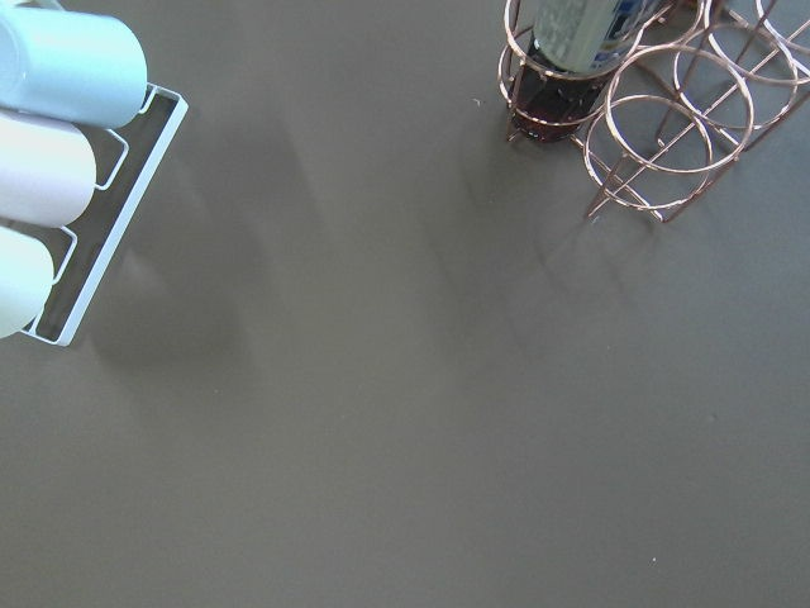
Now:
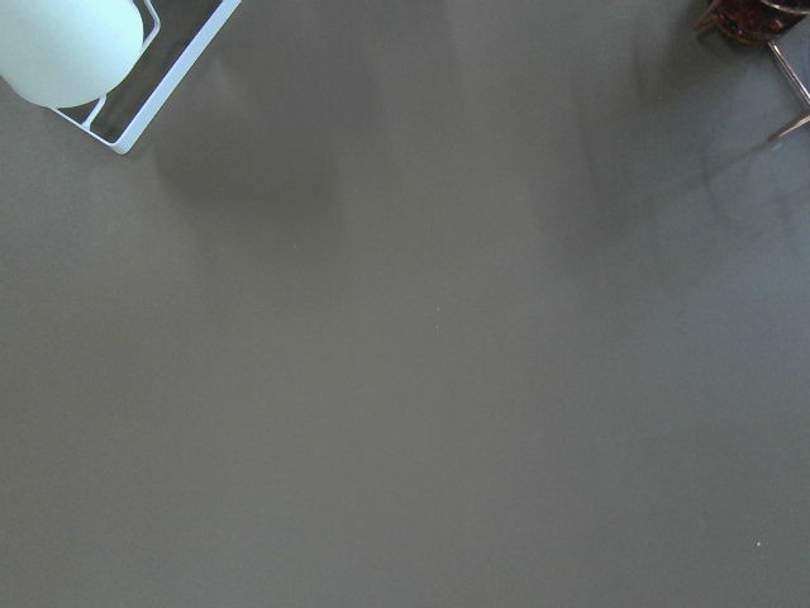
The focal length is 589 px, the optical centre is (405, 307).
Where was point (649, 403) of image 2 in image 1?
[533, 458]
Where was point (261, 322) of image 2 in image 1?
[201, 461]
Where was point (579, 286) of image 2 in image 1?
[455, 373]
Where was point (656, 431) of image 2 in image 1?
[543, 481]
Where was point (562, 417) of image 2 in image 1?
[463, 486]
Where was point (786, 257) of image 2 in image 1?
[622, 310]
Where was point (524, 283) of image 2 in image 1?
[410, 379]
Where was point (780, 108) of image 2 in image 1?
[590, 187]
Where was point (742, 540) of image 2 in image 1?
[636, 559]
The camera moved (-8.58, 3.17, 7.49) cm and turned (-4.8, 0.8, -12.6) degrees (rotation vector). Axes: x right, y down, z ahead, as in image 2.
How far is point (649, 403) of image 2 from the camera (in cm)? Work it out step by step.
Same point in image 1: (533, 458)
Lens distortion: small
With the camera's turn undone = (533, 458) rotated by (4.8, -0.8, 12.6) degrees = (492, 429)
Shift in x = 492 - 649 = -157 px
Pixels from centre = 492 - 405 = 87 px
Depth = (focal length * move right - pixels from centre * move ahead) / shift = (589 * (-8.58) - 87 * 7.49) / (-157) = (-5053.62 - 651.63) / (-157) = -5705.25 / (-157) = 36.3 cm
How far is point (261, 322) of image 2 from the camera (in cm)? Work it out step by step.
Same point in image 1: (201, 461)
Lens distortion: small
With the camera's turn undone = (201, 461) rotated by (4.8, -0.8, 12.6) degrees = (172, 362)
Shift in x = 172 - 261 = -89 px
Pixels from centre = 172 - 405 = -233 px
Depth = (focal length * move right - pixels from centre * move ahead) / shift = (589 * (-8.58) - (-233) * 7.49) / (-89) = (-5053.62 - (-1745.17)) / (-89) = -3308.45 / (-89) = 37.2 cm
